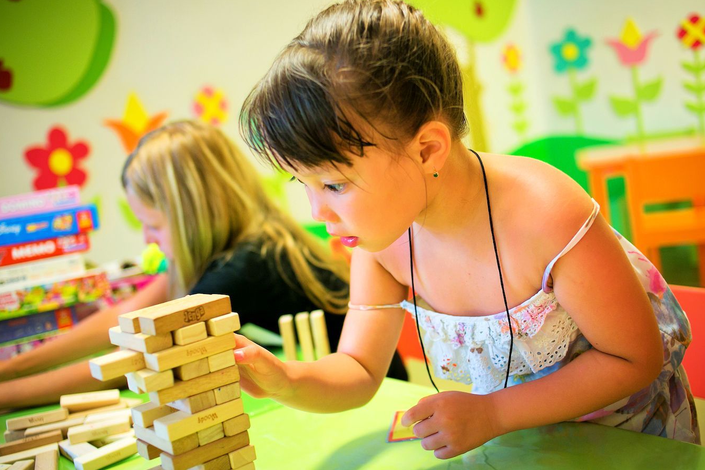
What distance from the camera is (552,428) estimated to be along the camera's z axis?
0.76 metres

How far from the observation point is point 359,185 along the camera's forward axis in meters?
0.67

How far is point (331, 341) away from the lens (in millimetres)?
1485

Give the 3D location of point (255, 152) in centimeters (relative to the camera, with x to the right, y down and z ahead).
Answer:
(-11, -10, 74)

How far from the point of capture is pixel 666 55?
3643 millimetres

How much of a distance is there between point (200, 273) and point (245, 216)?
0.17m

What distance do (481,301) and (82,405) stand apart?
0.72 m

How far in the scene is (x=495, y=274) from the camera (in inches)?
31.4

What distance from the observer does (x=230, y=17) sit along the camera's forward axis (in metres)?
2.53

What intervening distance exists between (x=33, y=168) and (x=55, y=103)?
0.24 metres

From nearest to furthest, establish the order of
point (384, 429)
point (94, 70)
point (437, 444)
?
point (437, 444) < point (384, 429) < point (94, 70)

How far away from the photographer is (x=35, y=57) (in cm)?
206

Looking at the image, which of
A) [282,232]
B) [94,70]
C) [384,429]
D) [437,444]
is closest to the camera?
[437,444]

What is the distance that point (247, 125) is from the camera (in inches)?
28.6

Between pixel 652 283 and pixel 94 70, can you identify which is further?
pixel 94 70

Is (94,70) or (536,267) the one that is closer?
(536,267)

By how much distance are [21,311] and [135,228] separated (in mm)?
950

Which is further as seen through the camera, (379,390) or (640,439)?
(379,390)

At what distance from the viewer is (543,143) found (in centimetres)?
395

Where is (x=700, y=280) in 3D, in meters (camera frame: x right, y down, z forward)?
(1.78, 0.23, 3.22)

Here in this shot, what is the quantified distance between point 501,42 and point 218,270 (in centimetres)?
286

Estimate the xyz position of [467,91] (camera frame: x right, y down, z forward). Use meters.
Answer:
(0.15, -0.19, 0.84)

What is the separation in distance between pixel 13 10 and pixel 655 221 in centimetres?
286
